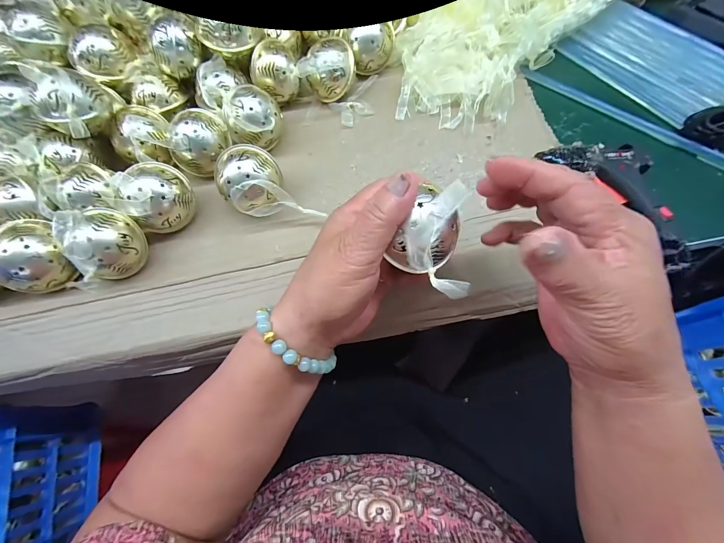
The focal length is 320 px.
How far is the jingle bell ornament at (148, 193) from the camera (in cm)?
29.6
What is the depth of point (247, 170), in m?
0.272
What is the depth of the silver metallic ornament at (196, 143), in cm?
31.2
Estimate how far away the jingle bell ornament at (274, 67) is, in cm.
34.4
